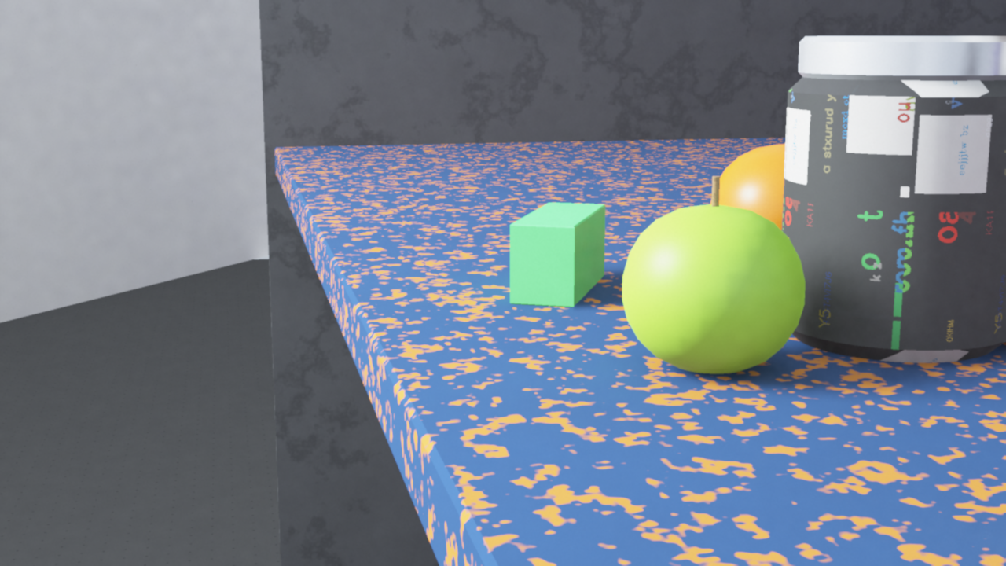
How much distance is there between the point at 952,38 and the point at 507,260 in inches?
10.90

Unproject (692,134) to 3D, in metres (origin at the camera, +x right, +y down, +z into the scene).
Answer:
(0.220, -0.173, 1.405)

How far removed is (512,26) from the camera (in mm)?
1334

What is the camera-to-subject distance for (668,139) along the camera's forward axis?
139.9cm

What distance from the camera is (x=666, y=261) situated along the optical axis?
0.393 m

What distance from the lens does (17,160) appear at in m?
3.787

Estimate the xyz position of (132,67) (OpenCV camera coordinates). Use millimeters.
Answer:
(-1282, -743, 4192)

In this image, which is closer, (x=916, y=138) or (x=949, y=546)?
(x=949, y=546)

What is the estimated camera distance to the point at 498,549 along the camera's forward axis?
271 mm

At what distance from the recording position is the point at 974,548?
0.891ft

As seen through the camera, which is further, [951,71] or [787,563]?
[951,71]

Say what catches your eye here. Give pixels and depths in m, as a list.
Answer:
- jar (899,195): 0.413 m

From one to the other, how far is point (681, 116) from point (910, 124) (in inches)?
39.44

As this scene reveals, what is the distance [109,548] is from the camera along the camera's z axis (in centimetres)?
209.9

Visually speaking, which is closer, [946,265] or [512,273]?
[946,265]

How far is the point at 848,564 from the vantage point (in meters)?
0.264

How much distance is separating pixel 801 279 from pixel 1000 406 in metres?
0.073

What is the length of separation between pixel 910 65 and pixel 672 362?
128 mm
